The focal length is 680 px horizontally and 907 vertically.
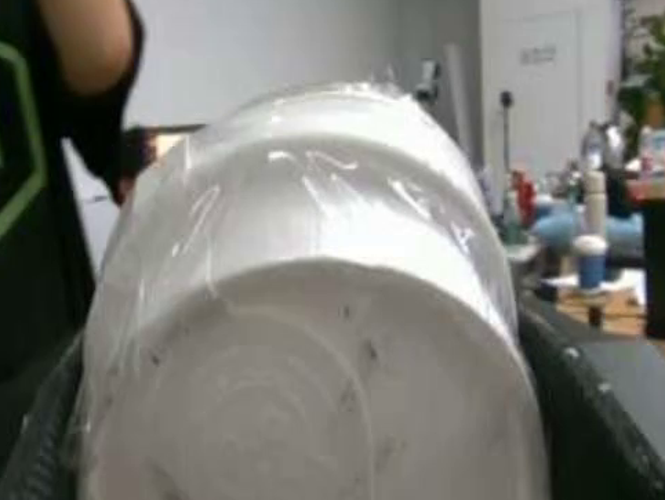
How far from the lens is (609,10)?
5.693 metres

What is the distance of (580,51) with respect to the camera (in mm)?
5756

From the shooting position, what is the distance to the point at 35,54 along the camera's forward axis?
779mm

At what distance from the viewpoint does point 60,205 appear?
82.5cm

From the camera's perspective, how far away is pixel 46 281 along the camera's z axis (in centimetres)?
80.4
